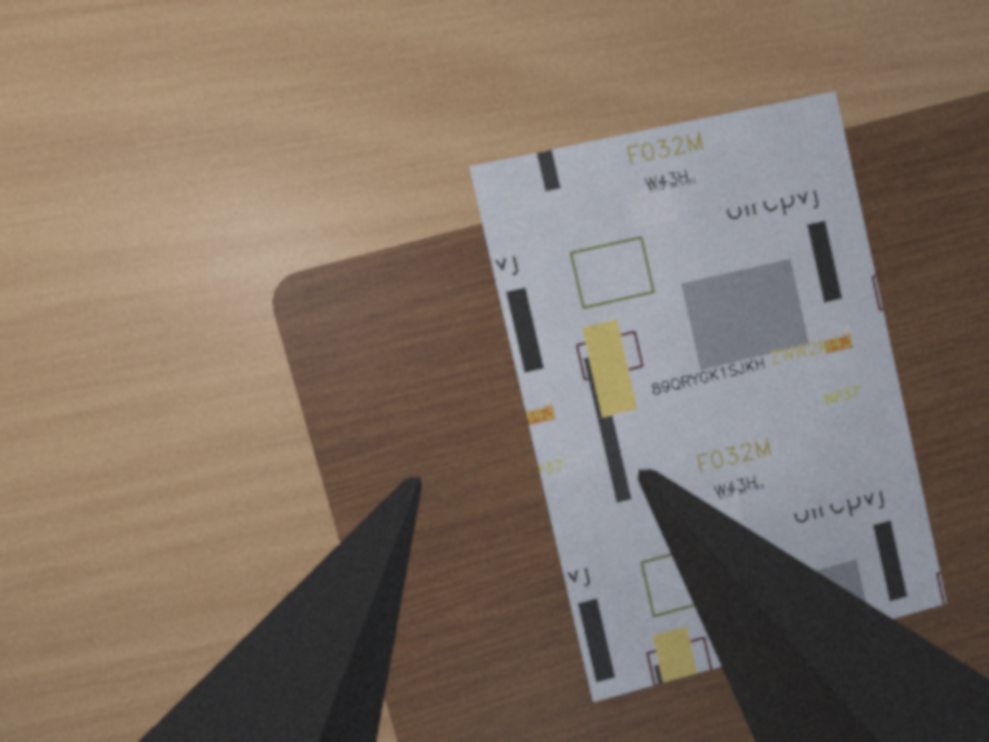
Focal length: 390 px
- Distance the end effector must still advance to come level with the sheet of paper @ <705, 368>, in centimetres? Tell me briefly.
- 10.5 centimeters ahead.
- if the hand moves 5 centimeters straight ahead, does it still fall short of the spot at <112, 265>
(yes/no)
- yes
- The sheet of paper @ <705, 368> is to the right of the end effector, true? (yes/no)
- yes
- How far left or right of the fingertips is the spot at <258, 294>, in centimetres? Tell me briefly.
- Something like 13.1 centimeters left.
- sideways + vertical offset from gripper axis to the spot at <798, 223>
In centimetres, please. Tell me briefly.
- It needs 16.2 centimeters right and 7.0 centimeters up.
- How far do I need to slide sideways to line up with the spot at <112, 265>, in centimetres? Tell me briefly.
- It comes to 20.4 centimeters left.
